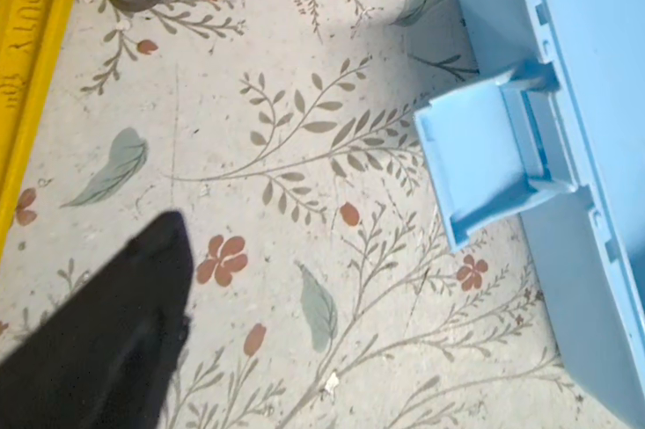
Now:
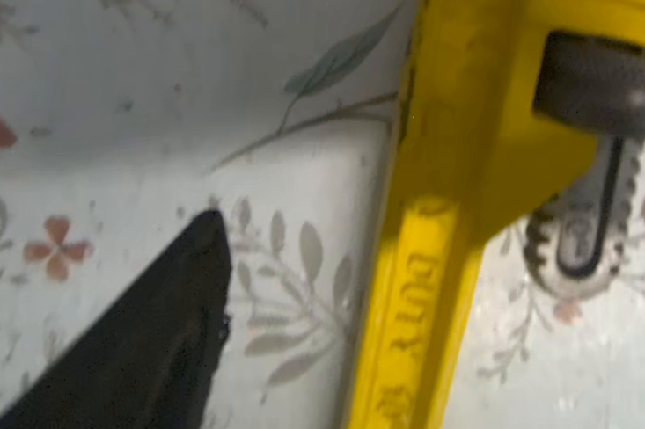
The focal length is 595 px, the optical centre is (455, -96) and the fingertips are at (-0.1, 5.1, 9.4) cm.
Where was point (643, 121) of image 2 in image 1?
out of view
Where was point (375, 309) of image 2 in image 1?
out of view
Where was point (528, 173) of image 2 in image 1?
out of view
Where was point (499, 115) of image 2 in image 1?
out of view
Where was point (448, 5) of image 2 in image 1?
out of view
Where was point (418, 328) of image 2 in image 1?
[29, 34]
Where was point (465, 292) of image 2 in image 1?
[60, 1]
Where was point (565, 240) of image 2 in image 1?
out of view
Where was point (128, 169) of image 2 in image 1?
out of view
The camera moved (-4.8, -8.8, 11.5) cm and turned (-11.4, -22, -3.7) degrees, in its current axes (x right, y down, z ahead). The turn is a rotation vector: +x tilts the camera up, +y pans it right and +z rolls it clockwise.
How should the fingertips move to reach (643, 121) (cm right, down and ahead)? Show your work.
Same point in image 1: out of view, so can't triangulate
Depth ≈ 10.8 cm
Right of the camera ≈ 3.4 cm
Down from the camera ≈ 3.7 cm
From the fingertips = (right, down, depth) − fingertips = (3.4, 3.7, 10.8) − (-0.1, 5.1, 9.4) = (3.5, -1.4, 1.4) cm
Between the fingers? no
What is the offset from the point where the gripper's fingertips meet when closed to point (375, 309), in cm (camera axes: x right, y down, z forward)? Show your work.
Same point in image 1: out of view, so can't triangulate
Depth ≈ 11.4 cm
Right of the camera ≈ -1.6 cm
Down from the camera ≈ 7.3 cm
From the fingertips = (right, down, depth) − fingertips = (-1.6, 7.3, 11.4) − (-0.1, 5.1, 9.4) = (-1.5, 2.2, 2.0) cm
Between the fingers? no
